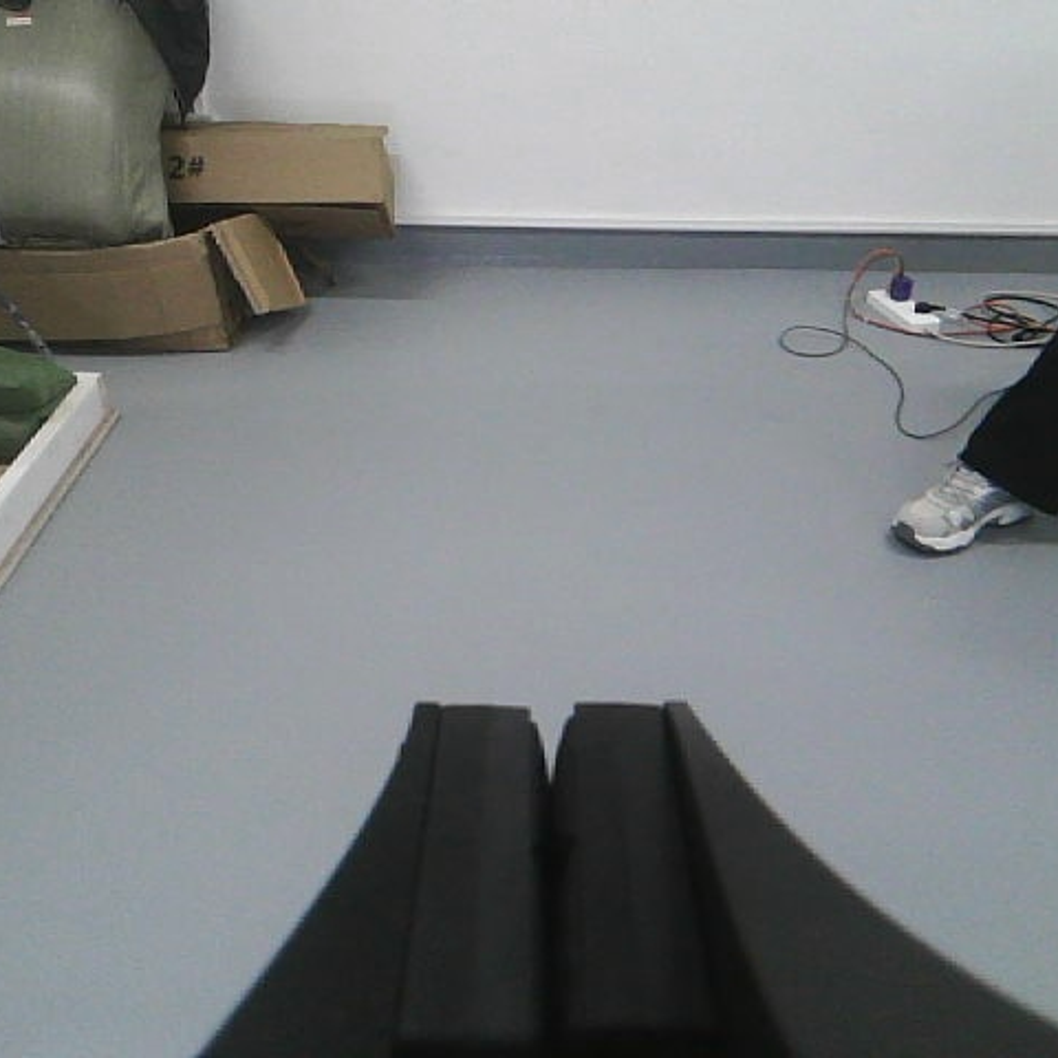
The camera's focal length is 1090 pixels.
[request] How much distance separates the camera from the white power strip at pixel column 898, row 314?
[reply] about 259.8 cm
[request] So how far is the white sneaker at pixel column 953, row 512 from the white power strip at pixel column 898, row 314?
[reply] about 95.4 cm
